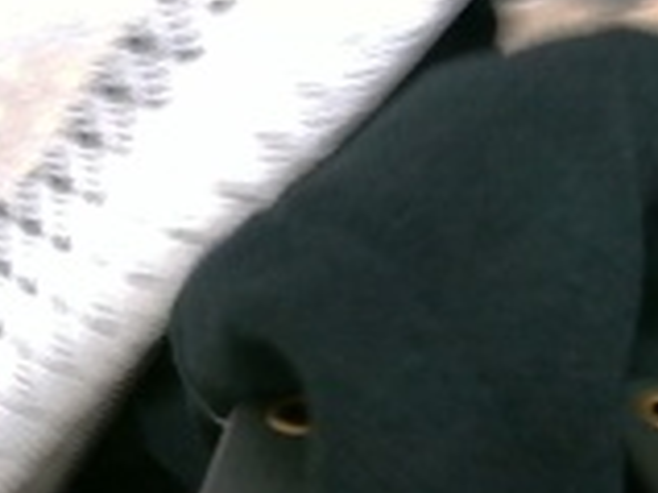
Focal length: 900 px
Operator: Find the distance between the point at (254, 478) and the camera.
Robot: The point at (254, 478) sits about 7.1 centimeters away.
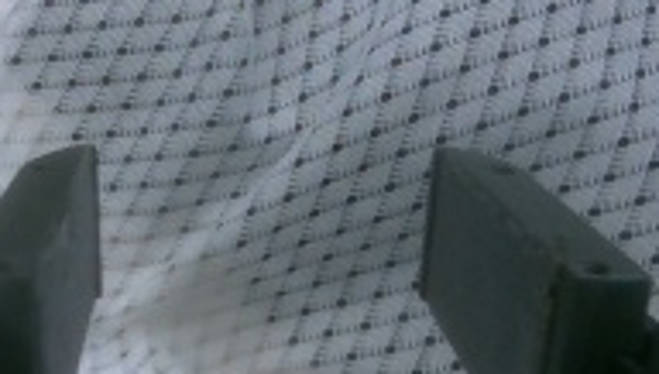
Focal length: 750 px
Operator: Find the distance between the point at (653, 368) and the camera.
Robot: The point at (653, 368) sits about 7.3 centimeters away.
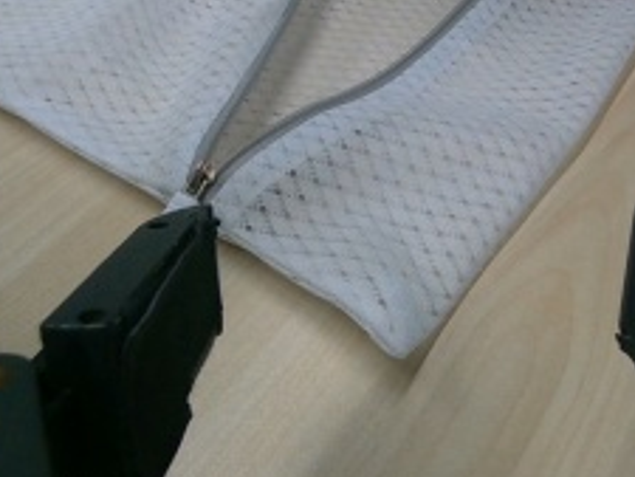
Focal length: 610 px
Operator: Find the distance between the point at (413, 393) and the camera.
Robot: The point at (413, 393) sits about 16.2 centimeters away.
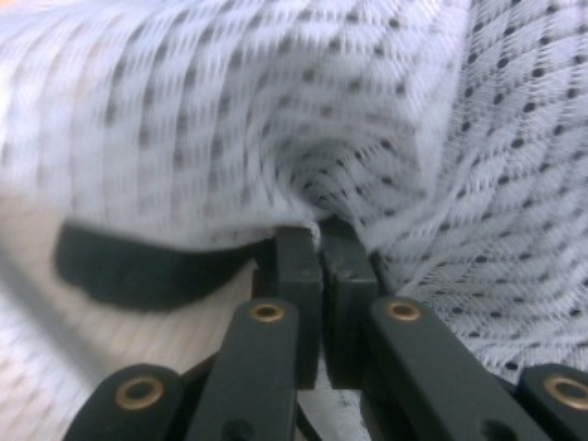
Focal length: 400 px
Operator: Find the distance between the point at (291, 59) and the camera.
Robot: The point at (291, 59) sits about 8.3 centimeters away.
